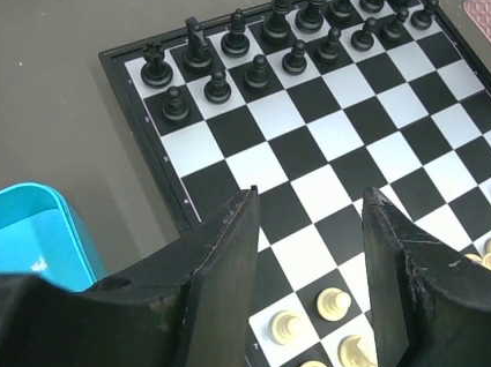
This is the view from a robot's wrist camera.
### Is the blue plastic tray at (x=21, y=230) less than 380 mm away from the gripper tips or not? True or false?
true

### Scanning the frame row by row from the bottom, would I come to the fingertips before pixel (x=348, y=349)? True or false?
false

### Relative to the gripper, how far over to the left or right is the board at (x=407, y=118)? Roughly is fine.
right: 8 cm

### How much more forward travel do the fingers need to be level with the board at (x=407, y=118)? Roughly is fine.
about 18 cm

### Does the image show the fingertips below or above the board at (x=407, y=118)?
below

